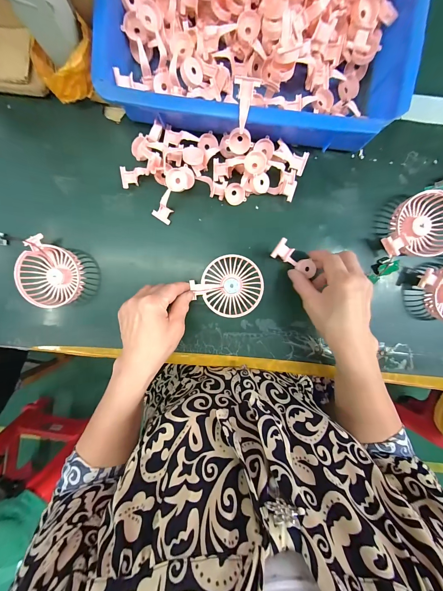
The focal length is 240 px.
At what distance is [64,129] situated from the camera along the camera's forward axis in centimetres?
35.1

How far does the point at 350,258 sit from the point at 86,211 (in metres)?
0.383

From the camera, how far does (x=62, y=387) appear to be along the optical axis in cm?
110.4

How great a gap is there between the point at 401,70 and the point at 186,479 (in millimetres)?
488

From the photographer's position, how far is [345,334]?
0.279 m

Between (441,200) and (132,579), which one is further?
(441,200)

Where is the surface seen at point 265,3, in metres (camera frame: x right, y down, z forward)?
(0.052, -0.342, 0.283)

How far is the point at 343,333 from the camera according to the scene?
0.280 m

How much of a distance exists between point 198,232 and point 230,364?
0.214 m

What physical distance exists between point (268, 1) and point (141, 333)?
1.362 feet

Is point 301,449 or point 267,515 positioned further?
point 301,449

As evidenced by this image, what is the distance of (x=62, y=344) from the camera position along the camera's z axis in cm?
39.0

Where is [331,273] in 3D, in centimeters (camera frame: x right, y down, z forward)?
(13.3, -2.7, 28.5)

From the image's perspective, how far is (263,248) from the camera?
368 mm

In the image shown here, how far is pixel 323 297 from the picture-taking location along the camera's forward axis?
0.290 m

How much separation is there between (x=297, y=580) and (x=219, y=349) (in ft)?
0.839

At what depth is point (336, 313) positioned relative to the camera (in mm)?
279

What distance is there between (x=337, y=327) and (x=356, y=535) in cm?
18.2

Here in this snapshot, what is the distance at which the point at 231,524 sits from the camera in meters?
0.173

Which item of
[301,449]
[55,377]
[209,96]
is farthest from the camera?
[55,377]

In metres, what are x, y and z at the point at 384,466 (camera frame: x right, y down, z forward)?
(0.197, 0.207, 0.283)

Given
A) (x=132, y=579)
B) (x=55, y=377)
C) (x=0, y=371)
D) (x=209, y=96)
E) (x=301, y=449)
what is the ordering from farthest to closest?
(x=55, y=377) > (x=0, y=371) > (x=209, y=96) > (x=301, y=449) > (x=132, y=579)
